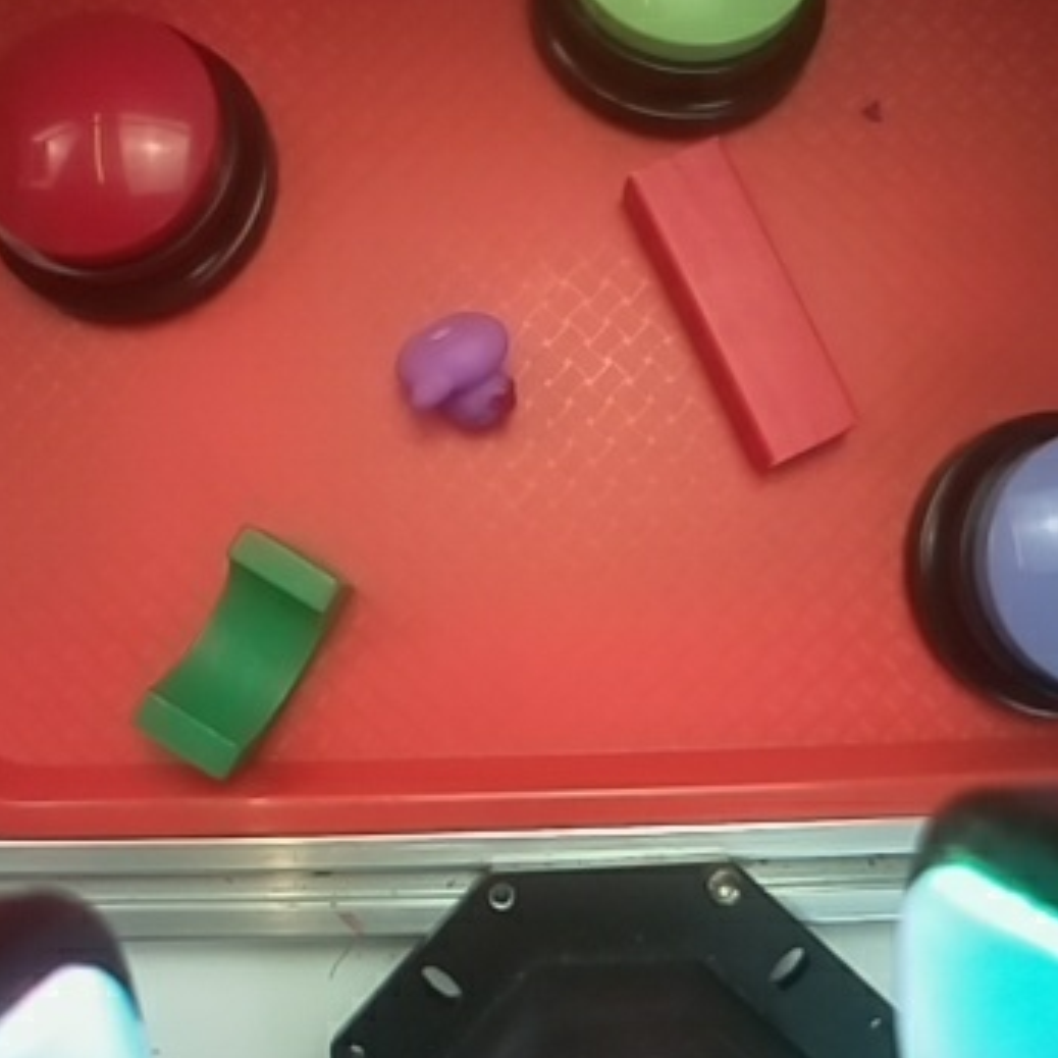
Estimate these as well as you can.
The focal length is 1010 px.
Seen from the camera, is the motion left or right when the hand shifts sideways from where the green arch block at (243,649) is to where the red bar is? Answer: right
Turn this picture upside down. Is the green arch block at (243,649) then on the right or left of the red bar? Answer: right
If the red-topped button at (117,154) were dragged vertically to the bottom of the photo, would the bottom-right quarter contain it? Answer: no
